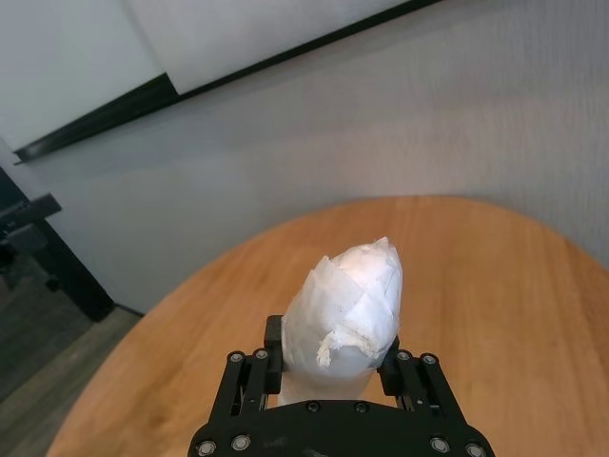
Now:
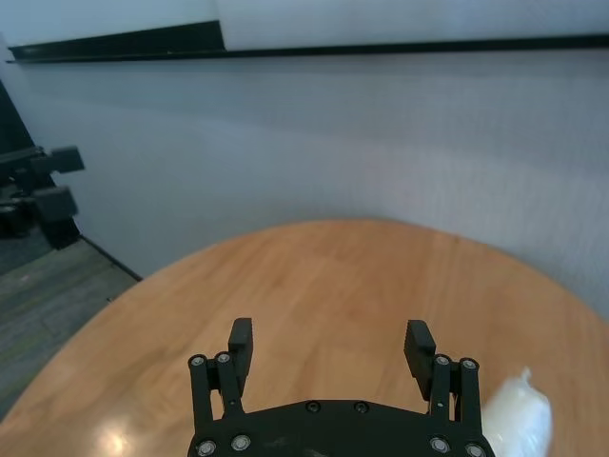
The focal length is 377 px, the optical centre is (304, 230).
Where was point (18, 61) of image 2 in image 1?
[24, 161]
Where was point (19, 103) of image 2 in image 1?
[34, 197]
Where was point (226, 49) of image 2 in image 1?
[179, 93]
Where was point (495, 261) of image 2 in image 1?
[450, 206]
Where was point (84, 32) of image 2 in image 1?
[67, 118]
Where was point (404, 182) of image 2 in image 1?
[357, 161]
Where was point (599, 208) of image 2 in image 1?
[516, 131]
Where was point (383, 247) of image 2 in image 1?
[352, 223]
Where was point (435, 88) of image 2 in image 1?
[349, 71]
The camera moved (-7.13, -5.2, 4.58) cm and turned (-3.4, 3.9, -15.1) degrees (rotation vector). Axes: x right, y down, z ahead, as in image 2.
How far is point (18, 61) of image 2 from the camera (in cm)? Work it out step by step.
Same point in image 1: (24, 161)
Lens distortion: small
Corrected for the turn = (24, 161) rotated by (3.4, -3.9, 15.1) degrees = (10, 54)
Disparity in x = 10 − 18 = -8 px, too small to triangulate
Estimated depth ≈ 144.0 cm
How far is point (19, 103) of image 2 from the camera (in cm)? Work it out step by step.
Same point in image 1: (34, 197)
Lens distortion: small
Corrected for the turn = (34, 197) rotated by (3.4, -3.9, 15.1) degrees = (12, 95)
Disparity in y = 95 − 103 = -8 px, too small to triangulate
Estimated depth ≈ 174.6 cm
